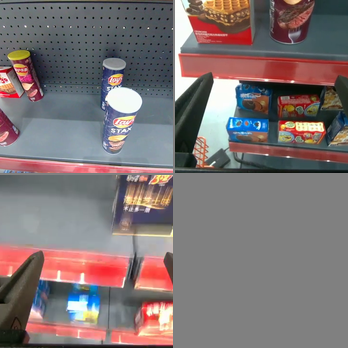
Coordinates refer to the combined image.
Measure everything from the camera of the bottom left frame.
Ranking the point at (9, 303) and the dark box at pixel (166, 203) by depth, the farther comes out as the dark box at pixel (166, 203).
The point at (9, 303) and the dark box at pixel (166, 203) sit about 0.205 m from each other.
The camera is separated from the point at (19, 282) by 0.090 m.
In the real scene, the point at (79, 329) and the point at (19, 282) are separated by 0.505 m, point to point.
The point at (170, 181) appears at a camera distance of 0.174 m.
